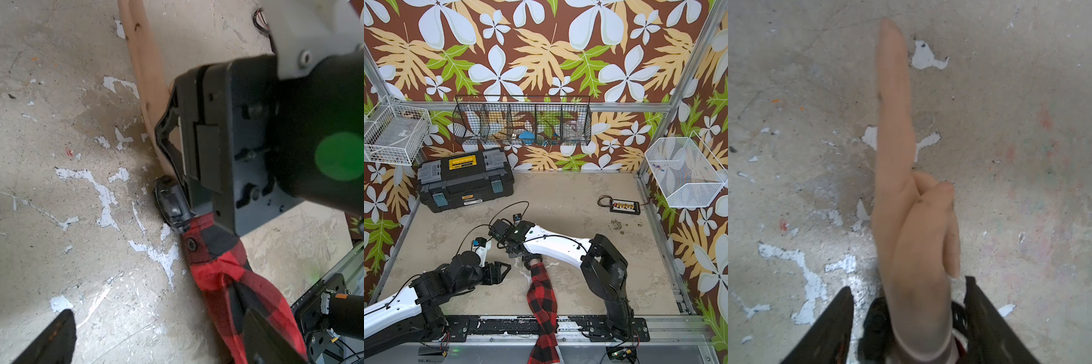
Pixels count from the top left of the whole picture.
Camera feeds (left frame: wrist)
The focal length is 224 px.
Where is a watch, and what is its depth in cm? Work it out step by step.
Location: (170, 203)
Edges: (159, 177), (182, 226)
Size in the image = √((182 − 159)² + (226 − 177)²) = 54 px
Physical size ≈ 5.3 cm
Depth = focal length × physical size ÷ size in the image = 224 × 5.3 ÷ 54 = 22.0 cm
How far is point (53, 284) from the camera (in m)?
0.175
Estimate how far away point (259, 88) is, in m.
0.086
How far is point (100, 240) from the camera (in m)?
0.201
